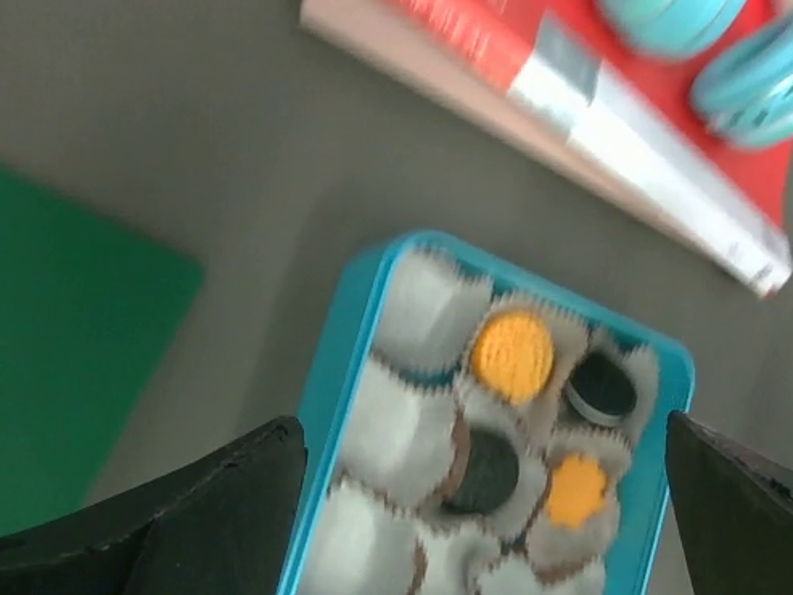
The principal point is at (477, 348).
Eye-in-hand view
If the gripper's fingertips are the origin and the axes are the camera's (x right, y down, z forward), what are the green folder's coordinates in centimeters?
-15.5, -3.5, 8.6
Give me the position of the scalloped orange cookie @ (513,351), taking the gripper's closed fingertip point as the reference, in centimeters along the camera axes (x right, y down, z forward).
1.8, -1.8, 17.9
